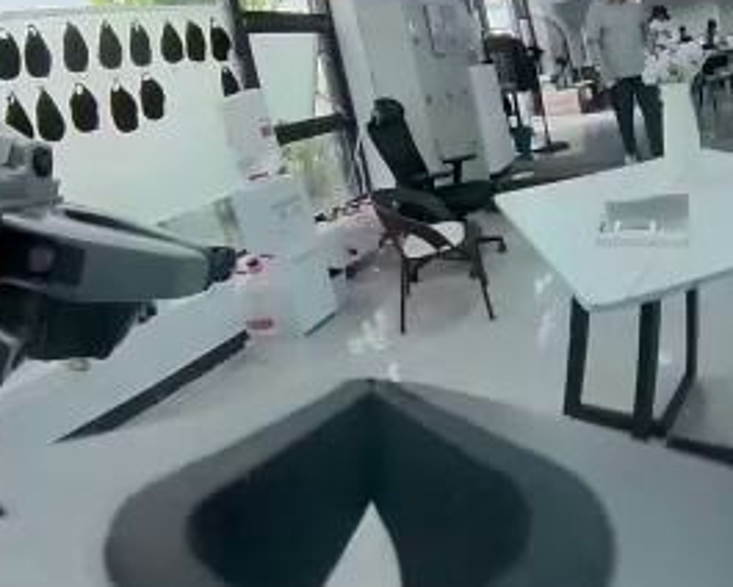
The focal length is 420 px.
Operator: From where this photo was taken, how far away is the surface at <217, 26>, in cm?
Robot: It's roughly 221.0 cm from the lens.
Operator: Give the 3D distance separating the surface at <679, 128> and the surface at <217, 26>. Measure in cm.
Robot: Approximately 259.3 cm.
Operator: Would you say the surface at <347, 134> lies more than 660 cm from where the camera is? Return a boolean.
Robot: False
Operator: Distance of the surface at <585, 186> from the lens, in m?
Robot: About 1.018 m from the camera.
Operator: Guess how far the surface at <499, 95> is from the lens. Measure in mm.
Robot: It's about 3563 mm away.
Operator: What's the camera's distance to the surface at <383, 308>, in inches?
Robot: The depth is 95.0 in.
